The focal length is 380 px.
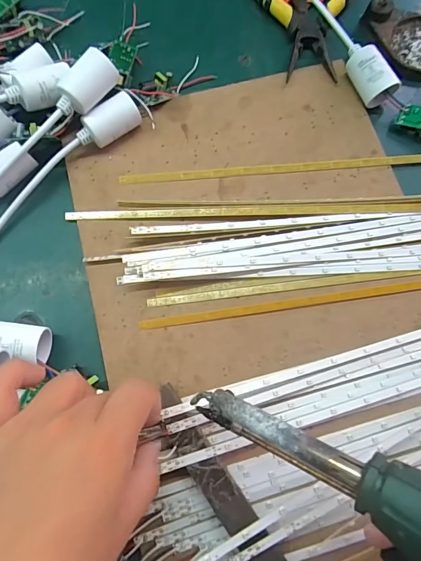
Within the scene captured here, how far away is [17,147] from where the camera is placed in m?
0.294

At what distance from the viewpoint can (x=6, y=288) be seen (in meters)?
0.297

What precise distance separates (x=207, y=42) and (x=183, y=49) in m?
0.023

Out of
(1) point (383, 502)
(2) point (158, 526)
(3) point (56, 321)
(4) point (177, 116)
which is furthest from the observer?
(4) point (177, 116)

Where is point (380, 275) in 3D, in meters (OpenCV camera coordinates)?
(0.132, -0.004, 0.297)

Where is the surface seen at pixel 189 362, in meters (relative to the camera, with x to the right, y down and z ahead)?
(-0.015, 0.060, 0.281)

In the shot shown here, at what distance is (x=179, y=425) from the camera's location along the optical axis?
0.251 m

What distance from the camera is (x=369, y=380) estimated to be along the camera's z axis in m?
0.278

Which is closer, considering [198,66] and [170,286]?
[170,286]

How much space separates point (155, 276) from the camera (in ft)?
0.912

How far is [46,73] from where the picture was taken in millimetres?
297

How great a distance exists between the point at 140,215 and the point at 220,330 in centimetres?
11.2

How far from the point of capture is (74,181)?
0.318 metres

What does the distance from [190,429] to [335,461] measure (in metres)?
0.104

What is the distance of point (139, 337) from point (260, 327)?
3.55 inches

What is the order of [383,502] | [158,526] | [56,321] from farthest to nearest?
1. [56,321]
2. [158,526]
3. [383,502]

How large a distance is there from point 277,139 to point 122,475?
27.8cm

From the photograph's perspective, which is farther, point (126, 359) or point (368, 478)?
point (126, 359)

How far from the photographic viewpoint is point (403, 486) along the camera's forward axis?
159 mm

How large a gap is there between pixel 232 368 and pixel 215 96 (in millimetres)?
234

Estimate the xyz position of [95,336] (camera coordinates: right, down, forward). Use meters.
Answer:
(-0.086, 0.042, 0.287)

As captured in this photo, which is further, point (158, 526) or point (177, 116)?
point (177, 116)

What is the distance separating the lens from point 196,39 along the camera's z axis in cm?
35.6
